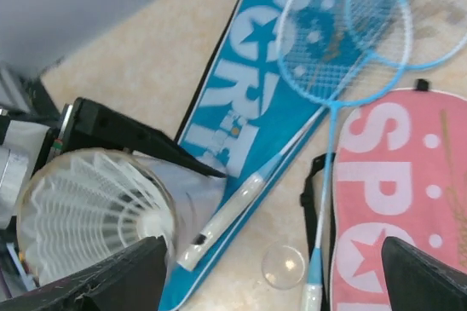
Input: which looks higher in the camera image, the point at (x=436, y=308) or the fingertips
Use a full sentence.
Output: In the camera image, the fingertips appear higher than the point at (x=436, y=308).
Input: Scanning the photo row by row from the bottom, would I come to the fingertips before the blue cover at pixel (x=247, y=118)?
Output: Yes.
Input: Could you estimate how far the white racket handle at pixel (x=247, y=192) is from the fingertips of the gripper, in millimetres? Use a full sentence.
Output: The distance from the fingertips to the white racket handle at pixel (x=247, y=192) is 375 millimetres.
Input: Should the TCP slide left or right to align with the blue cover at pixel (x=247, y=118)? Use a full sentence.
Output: Relative to my fingers, the blue cover at pixel (x=247, y=118) is on my left.
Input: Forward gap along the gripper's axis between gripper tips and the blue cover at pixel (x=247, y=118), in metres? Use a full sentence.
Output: Measured along the approach axis, the fingertips are short of the blue cover at pixel (x=247, y=118) by 0.364 metres.
